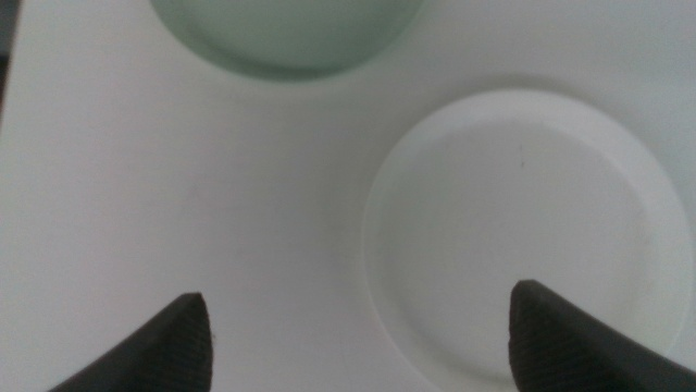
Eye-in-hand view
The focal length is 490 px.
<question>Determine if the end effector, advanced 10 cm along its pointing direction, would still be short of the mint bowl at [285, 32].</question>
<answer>yes</answer>
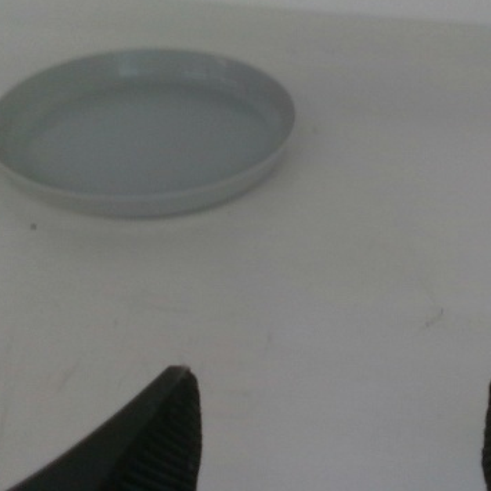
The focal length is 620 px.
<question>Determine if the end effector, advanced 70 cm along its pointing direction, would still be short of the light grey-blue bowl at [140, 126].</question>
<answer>no</answer>
